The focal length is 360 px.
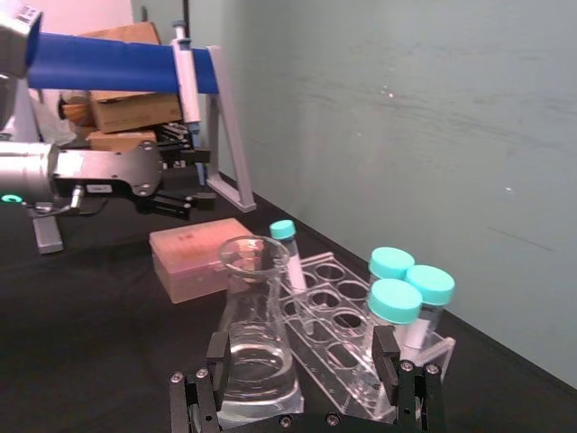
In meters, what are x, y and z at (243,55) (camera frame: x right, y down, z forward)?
(-0.160, -0.600, 1.309)

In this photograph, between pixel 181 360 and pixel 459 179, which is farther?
pixel 459 179

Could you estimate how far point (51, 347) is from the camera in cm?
32.9

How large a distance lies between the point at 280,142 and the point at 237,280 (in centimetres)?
107.1

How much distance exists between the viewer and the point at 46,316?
14.37 inches

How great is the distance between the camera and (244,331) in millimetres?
232

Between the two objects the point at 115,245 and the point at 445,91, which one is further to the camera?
the point at 445,91

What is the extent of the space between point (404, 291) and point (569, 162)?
541 millimetres

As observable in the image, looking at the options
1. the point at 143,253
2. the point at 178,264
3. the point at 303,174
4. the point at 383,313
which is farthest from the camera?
the point at 303,174

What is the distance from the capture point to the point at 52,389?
0.950 ft

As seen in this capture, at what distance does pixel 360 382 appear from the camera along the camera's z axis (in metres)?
0.271

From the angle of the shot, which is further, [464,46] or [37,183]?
[464,46]

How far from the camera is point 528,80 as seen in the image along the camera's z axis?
1.995ft

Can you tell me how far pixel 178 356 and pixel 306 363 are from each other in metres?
0.120

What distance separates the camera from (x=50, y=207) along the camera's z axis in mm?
340

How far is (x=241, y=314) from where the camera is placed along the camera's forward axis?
0.741ft

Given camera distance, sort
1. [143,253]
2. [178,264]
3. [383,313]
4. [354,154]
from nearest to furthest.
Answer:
[383,313] → [178,264] → [143,253] → [354,154]

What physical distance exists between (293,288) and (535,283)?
1.897ft

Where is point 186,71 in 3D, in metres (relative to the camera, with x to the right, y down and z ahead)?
(-0.149, -0.215, 0.520)

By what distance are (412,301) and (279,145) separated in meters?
1.066

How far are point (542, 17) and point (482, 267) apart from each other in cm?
46.5

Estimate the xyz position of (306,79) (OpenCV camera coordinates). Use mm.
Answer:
(57, -414, 1065)

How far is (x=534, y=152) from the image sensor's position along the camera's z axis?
625mm
